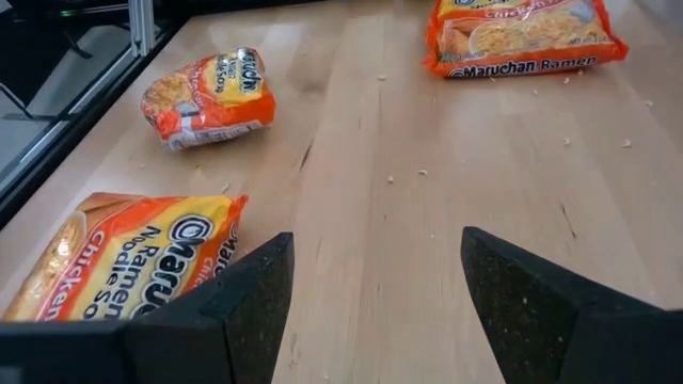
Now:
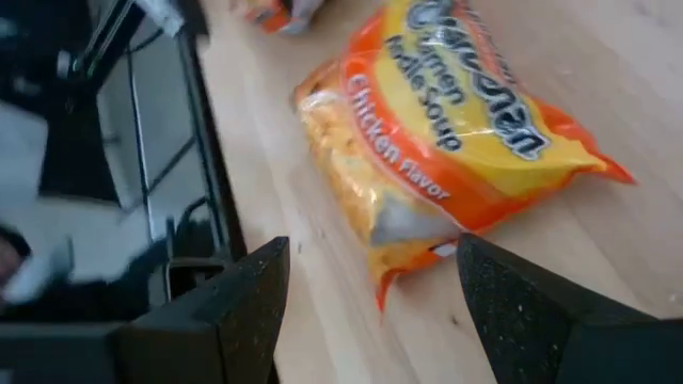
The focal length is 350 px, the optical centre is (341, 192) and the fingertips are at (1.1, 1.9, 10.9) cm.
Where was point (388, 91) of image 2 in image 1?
[95, 266]
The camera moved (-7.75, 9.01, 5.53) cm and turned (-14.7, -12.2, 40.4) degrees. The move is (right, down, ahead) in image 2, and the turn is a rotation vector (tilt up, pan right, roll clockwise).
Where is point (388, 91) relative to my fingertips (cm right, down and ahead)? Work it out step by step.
Match in image 1: (95, 266)
Lens distortion: small
Corrected for the turn = (95, 266) rotated by (14.7, 12.2, -40.4) degrees = (259, 276)
Disparity in y = 276 - 91 = 185 px
Pixels from centre = 276 - 192 = 84 px
Depth = (focal length × move down - pixels from centre × move ahead) / disparity = (350 × 9.01 - 84 × 5.53) / 185 = (3153.5 - 464.52) / 185 = 2688.98 / 185 = 14.5 cm
Right of the camera = (x - centre x) × depth / focal length = (388 - 341) × 14.5 / 350 = 1.9 cm
Down from the camera = (y - centre y) × depth / focal length = (91 - 192) × 14.5 / 350 = -4.2 cm
From the fingertips = (right, down, depth) - fingertips = (1.9, -4.2, 14.5) - (1.1, 1.9, 10.9) = (0.8, -6.1, 3.6) cm
Is that point where the fingertips would close? no
